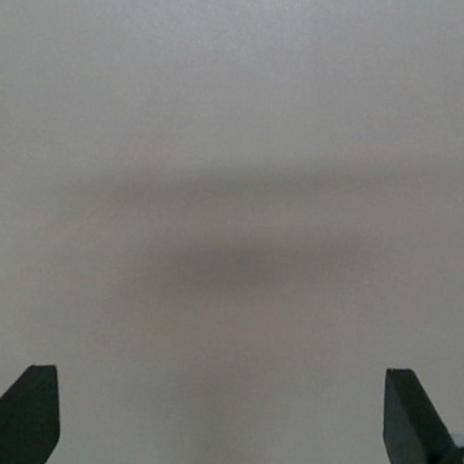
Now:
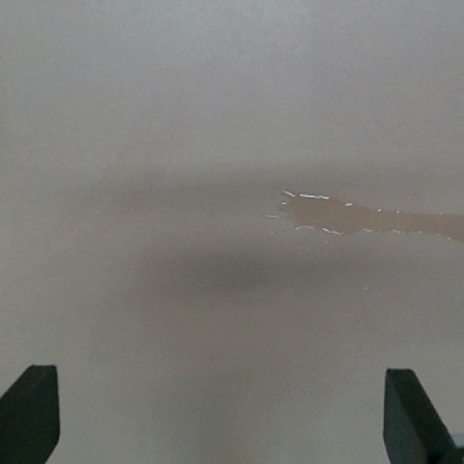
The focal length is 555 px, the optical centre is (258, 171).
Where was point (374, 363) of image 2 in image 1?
[374, 361]
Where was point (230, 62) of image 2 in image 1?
[230, 54]
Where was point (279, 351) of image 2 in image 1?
[279, 346]
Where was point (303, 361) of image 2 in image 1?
[303, 356]
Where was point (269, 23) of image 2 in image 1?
[269, 15]
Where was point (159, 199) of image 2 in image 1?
[158, 192]
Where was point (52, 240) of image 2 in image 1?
[51, 234]
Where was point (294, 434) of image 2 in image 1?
[295, 429]
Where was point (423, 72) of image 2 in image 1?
[425, 64]
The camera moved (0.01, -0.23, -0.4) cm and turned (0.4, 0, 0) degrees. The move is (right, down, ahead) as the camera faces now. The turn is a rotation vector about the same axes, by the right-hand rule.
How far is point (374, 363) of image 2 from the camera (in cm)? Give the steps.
Same point in image 1: (374, 361)
Lens distortion: small
Corrected for the turn = (374, 361) rotated by (-0.4, 0, 0) degrees = (374, 365)
Shift in y = 365 - 363 = 2 px, too small to triangulate
Depth by eye ~ 62.1 cm
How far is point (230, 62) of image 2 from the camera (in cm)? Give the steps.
Same point in image 1: (230, 54)
Lens distortion: small
Corrected for the turn = (230, 54) rotated by (-0.4, 0, 0) degrees = (230, 58)
Shift in y = 58 - 62 = -4 px, too small to triangulate
Depth by eye ~ 55.7 cm
